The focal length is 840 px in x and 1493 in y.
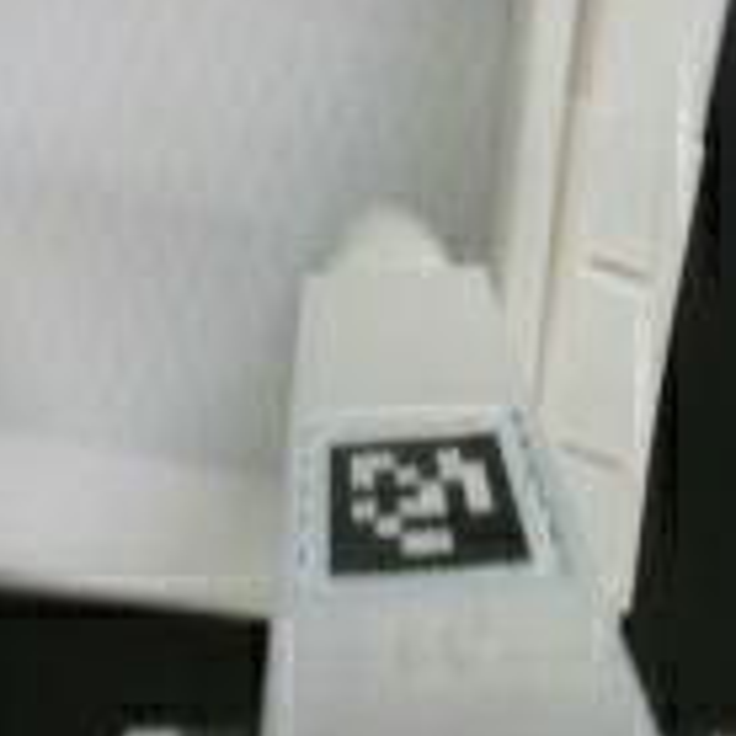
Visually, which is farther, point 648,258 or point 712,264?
point 712,264

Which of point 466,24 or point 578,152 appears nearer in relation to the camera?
point 578,152

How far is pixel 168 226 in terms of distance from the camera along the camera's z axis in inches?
6.78

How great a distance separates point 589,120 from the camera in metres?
0.145

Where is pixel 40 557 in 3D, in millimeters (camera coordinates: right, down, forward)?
(-59, 19, 154)

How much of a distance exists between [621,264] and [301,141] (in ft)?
0.211

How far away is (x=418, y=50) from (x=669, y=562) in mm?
84

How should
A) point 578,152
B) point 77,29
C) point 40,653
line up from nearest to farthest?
1. point 578,152
2. point 77,29
3. point 40,653

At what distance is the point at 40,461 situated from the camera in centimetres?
17.2

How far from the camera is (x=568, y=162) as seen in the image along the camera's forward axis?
0.146m

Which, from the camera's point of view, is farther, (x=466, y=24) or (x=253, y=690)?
(x=253, y=690)

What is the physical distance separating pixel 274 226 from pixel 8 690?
3.29 inches

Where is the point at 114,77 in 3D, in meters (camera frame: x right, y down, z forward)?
(-0.050, -0.032, 0.168)

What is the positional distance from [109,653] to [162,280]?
0.050 m

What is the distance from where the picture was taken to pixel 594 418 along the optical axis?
0.496ft

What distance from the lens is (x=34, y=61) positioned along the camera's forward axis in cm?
16.7

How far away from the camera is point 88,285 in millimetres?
174

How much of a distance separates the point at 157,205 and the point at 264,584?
0.165ft

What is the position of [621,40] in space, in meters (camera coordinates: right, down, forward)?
(0.043, -0.032, 0.143)

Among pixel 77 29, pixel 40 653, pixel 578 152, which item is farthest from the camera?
pixel 40 653

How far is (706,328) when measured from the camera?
17.8cm

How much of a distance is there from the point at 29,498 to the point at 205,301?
40 millimetres

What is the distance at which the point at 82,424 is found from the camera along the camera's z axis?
0.178m
